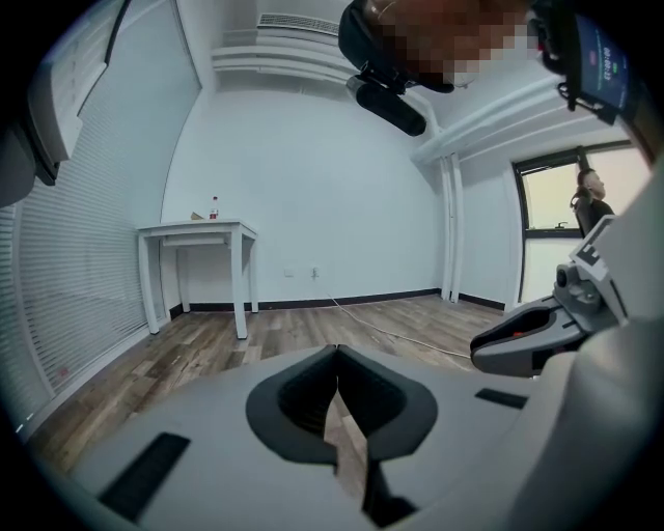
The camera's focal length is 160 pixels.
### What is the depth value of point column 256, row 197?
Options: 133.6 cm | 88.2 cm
133.6 cm

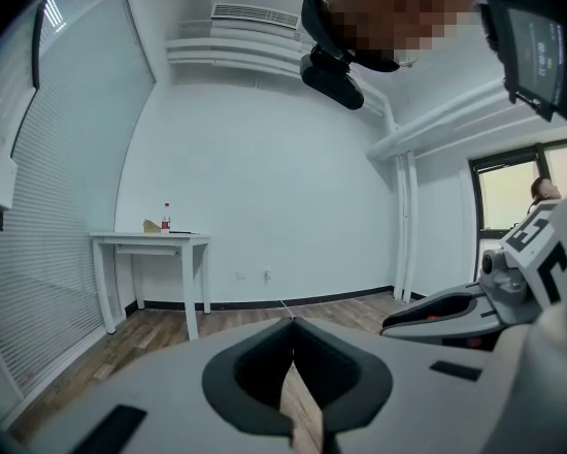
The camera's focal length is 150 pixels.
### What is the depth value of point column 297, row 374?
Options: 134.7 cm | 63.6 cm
63.6 cm

